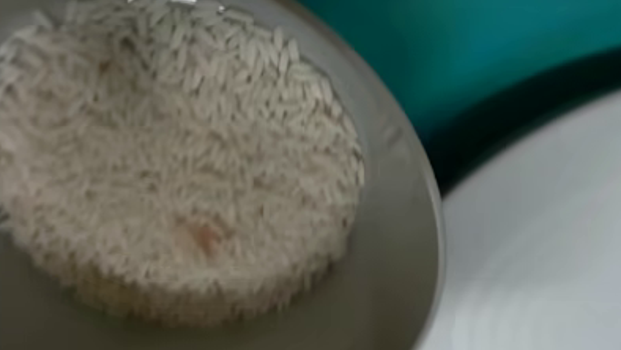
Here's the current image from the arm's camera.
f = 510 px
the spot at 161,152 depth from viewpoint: 13.1 cm
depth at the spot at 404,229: 12.3 cm
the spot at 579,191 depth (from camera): 13.4 cm
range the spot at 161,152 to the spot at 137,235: 2.7 cm
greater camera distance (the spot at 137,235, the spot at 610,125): The spot at 137,235
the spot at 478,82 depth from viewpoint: 12.4 cm
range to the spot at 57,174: 13.5 cm
